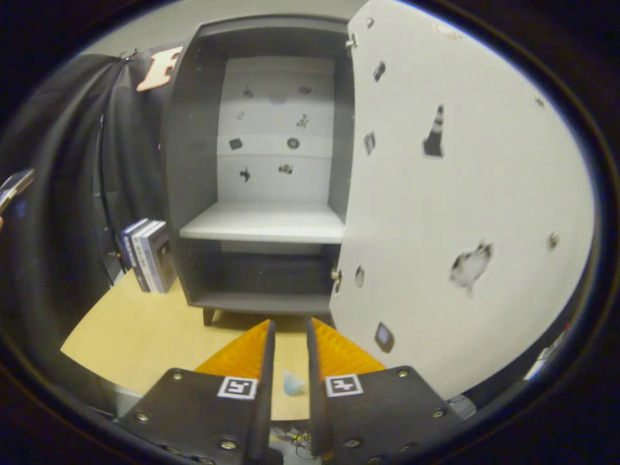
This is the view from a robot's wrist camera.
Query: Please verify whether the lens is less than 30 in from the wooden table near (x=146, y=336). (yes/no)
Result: yes
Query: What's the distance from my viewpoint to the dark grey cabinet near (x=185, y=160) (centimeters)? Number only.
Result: 37.1
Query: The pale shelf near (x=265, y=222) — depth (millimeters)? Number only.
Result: 462
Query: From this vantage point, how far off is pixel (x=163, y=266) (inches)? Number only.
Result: 24.1
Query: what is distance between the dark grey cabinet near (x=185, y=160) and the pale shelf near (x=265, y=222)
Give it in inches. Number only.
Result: 9.5
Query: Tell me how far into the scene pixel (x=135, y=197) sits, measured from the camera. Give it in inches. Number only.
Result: 26.1
